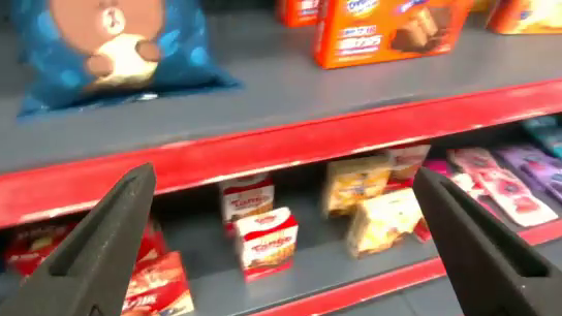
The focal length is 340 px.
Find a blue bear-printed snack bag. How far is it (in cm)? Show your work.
Position in the image: (116, 51)
Edges: (25, 57), (206, 41)
Size in the image = sqrt((206 - 25)^2 + (57 - 41)^2) = 182 px
True size: about 15.7 cm
Depth = focal length * true size / size in the image = 340 * 15.7 / 182 = 29.3 cm
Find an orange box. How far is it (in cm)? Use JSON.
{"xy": [373, 31], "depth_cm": 37.3}
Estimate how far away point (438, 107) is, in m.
0.367
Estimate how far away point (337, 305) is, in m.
0.662
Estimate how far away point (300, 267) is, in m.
0.667
